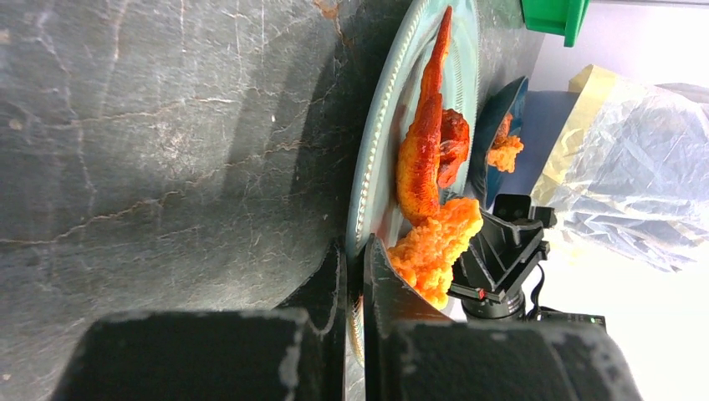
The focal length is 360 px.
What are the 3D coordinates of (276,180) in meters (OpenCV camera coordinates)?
(-0.031, -0.008, 0.132)

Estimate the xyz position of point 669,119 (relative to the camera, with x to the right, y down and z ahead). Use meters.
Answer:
(0.341, -0.090, 0.393)

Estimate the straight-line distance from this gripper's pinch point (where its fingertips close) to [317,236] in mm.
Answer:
28

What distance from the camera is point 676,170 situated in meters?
0.39

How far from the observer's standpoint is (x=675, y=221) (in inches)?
16.20

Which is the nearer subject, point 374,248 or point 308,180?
point 374,248

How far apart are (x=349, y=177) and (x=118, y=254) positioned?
11.0cm

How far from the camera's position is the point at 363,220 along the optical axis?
0.13m

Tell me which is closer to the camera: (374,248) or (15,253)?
(15,253)

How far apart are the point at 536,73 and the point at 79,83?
790 millimetres

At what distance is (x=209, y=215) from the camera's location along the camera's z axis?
11.0 cm

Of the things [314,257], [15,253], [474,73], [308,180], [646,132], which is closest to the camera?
[15,253]

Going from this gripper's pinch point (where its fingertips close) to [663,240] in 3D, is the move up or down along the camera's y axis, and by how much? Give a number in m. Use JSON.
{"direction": "down", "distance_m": 0.029}

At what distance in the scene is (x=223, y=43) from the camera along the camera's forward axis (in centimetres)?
9.6

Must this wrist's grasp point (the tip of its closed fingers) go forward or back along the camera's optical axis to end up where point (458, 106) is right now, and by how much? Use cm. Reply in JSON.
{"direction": "forward", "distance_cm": 11.2}

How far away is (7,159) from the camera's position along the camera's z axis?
65 millimetres

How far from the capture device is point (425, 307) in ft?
0.27

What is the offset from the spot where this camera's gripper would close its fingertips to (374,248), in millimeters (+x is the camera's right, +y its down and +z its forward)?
(8, -2, -20)

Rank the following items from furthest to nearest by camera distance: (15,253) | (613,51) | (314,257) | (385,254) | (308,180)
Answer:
(613,51)
(314,257)
(308,180)
(385,254)
(15,253)

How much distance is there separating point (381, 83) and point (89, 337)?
116mm

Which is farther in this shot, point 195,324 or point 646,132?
point 646,132

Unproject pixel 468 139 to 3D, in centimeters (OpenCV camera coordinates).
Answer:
(6.1, -3.5, 20.3)

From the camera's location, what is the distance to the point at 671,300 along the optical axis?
607mm

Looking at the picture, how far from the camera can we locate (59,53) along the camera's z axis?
67 mm

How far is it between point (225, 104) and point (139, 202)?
3.5cm

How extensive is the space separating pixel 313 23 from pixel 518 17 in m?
0.38

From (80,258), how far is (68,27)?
49mm
